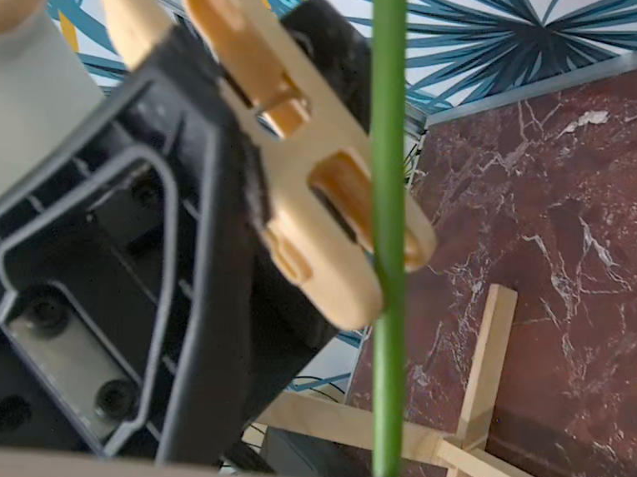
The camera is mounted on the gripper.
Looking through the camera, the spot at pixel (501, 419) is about 0.468 m away.
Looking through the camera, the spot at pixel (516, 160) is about 0.554 m away.
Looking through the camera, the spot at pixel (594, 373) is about 0.400 m away.
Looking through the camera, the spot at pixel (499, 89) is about 0.643 m away.
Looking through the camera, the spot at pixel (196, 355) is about 0.093 m away.
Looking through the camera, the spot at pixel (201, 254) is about 0.083 m away.
